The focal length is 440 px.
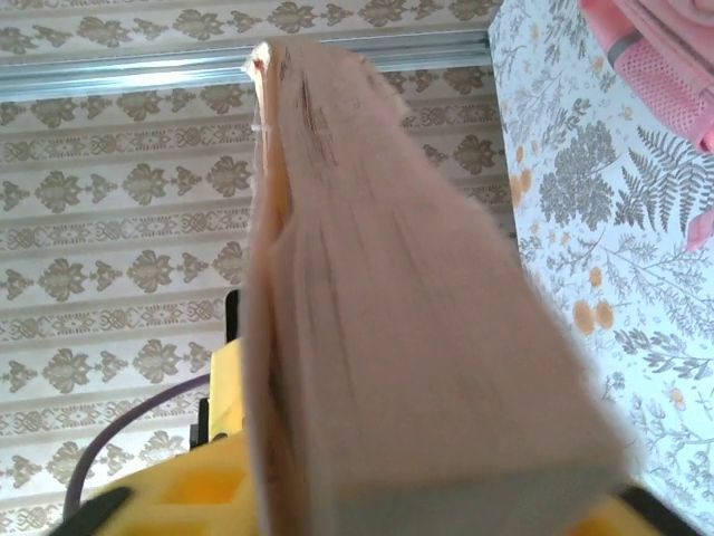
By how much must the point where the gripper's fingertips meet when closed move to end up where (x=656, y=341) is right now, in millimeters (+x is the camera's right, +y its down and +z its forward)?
(252, 27, 275)

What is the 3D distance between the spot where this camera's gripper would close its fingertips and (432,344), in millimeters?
43

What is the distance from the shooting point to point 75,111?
0.704 meters

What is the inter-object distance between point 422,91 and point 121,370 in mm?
659

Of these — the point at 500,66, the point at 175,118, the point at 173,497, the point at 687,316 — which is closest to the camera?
the point at 173,497

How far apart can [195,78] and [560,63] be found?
1.798ft

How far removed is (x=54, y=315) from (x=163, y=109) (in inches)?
14.49

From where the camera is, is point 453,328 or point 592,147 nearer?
point 453,328

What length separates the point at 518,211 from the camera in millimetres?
618

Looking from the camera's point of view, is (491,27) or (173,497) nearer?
(173,497)

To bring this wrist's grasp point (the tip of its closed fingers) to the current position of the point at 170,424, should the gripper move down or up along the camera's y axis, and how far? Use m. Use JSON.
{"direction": "down", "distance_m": 0.204}

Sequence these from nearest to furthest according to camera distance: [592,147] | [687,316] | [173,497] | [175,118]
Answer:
[173,497] → [687,316] → [592,147] → [175,118]

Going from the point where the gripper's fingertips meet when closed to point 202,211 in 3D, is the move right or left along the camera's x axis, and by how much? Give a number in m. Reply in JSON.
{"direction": "left", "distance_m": 0.254}

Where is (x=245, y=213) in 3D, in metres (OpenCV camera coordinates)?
(-0.183, -0.086, 0.699)

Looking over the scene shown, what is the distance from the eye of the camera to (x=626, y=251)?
39.5 centimetres

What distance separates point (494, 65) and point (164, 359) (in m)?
0.669

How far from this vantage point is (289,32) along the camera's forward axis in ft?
2.185

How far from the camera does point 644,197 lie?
14.37 inches

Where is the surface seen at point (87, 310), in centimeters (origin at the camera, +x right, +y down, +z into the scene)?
(-42.5, 6.7, 67.2)

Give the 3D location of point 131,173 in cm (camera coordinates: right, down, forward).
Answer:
(-36.9, -15.1, 69.6)

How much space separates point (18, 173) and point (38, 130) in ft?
0.254

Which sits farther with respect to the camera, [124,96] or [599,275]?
[124,96]

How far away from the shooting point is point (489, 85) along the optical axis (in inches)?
28.99

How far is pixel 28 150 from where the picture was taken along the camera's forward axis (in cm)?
69.7

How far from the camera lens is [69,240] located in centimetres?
68.2

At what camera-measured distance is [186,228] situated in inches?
27.24

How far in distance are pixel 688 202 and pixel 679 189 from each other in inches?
0.52
